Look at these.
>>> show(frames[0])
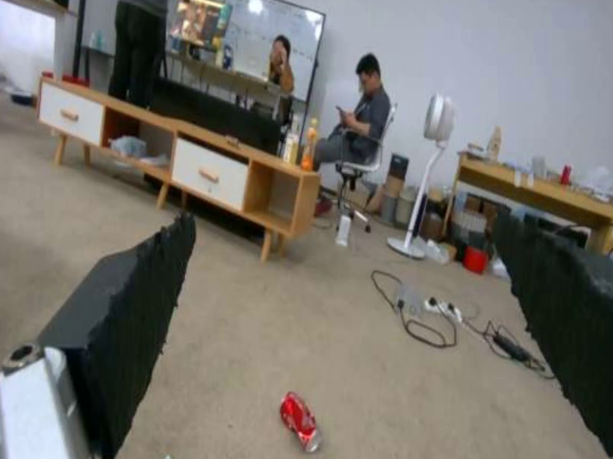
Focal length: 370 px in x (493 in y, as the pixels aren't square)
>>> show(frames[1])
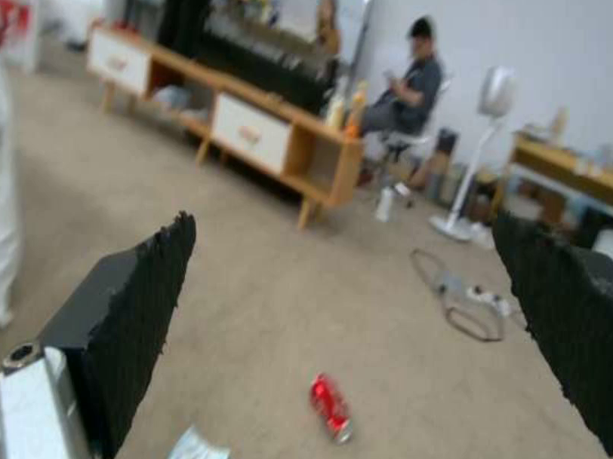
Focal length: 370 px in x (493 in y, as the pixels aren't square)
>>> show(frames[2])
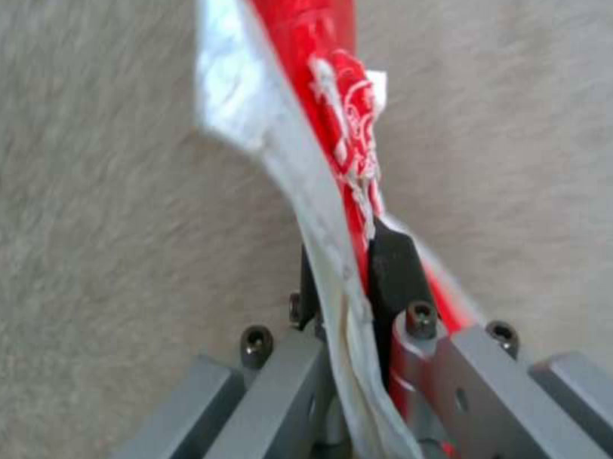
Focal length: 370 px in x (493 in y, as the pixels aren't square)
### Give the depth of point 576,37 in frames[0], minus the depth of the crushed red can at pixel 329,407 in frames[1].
2.97 m

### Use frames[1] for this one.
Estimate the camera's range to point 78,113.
Roughly 2.09 m

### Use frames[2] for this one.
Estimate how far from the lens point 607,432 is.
Roughly 0.06 m

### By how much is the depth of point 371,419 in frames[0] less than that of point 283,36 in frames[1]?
2.08 m

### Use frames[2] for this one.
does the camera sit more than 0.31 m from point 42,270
No

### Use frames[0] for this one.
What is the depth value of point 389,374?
Roughly 1.31 m

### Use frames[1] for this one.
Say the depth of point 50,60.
Roughly 2.89 m

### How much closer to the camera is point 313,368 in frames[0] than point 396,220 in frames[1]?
1.44 m

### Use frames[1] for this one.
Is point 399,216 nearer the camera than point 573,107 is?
Yes

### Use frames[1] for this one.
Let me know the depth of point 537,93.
Roughly 3.78 m

